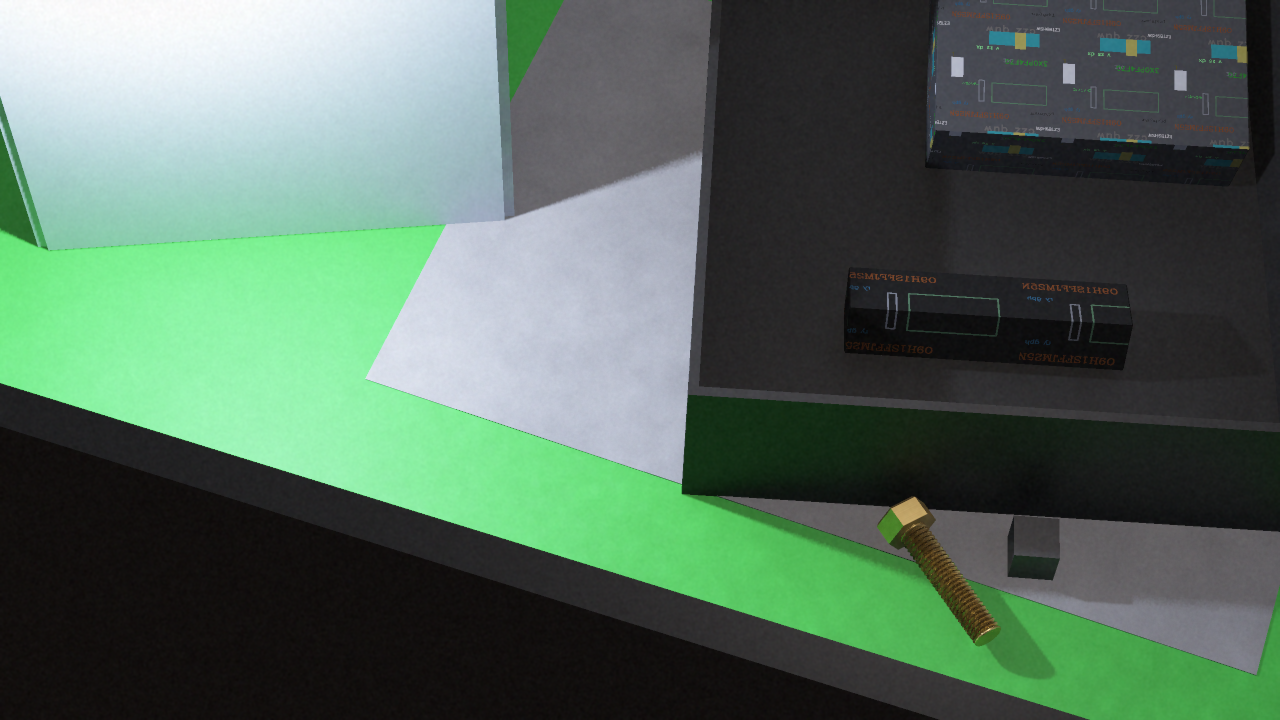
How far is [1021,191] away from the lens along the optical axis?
5.642 feet

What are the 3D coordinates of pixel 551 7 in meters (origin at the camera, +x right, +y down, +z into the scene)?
(-0.066, -0.262, 1.810)

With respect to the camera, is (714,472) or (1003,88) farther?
(1003,88)

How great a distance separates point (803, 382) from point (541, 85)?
1.028 feet

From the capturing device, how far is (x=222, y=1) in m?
1.49

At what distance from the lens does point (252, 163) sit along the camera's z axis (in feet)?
5.32

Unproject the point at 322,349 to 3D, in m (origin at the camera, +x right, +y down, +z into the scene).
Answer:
(-0.214, -0.007, 1.638)

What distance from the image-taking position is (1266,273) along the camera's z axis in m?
1.68

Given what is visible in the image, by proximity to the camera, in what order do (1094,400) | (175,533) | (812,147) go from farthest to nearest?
(812,147)
(1094,400)
(175,533)

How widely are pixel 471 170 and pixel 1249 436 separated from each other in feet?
1.78

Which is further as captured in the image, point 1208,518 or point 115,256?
point 115,256

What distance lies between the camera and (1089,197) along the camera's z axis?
1.72m

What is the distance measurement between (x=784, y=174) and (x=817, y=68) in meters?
0.10

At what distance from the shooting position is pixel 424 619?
1064 mm

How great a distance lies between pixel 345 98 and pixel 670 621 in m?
0.67

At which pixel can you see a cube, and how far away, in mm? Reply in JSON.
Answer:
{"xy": [1033, 547], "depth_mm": 1531}

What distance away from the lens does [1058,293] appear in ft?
5.32

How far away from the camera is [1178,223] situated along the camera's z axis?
1.71 m
